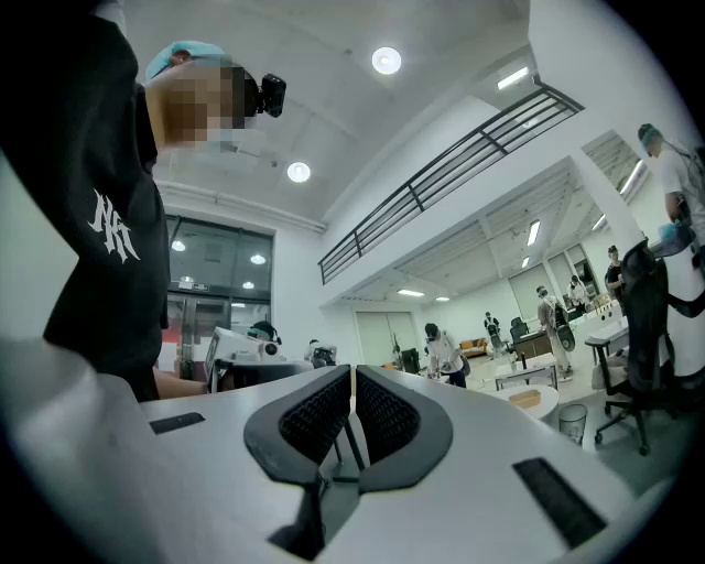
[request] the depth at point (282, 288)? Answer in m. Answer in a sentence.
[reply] I'd say 3.82 meters.
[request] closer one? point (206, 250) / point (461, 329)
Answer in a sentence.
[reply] The nearer one is point (206, 250).
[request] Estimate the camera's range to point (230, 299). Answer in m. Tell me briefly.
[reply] About 3.13 meters.
